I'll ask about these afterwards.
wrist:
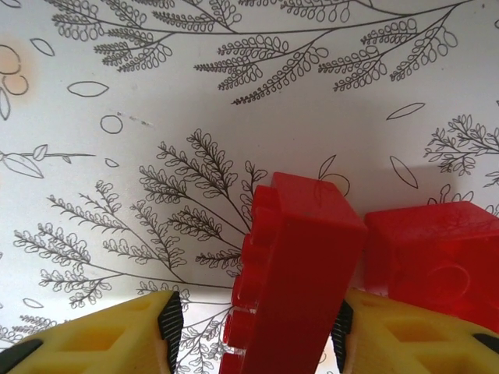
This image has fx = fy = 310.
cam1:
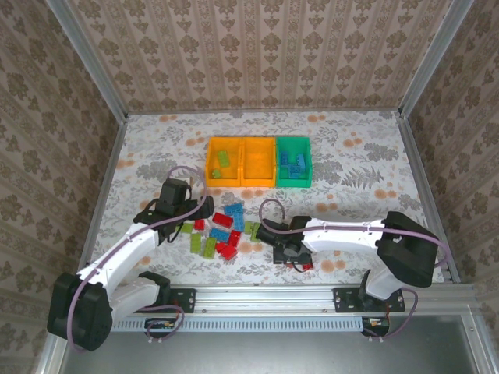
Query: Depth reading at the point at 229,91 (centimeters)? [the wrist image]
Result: 8.5 cm
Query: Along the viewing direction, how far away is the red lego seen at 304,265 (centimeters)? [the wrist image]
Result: 6.9 cm
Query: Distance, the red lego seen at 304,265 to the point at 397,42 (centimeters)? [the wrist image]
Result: 6.4 cm
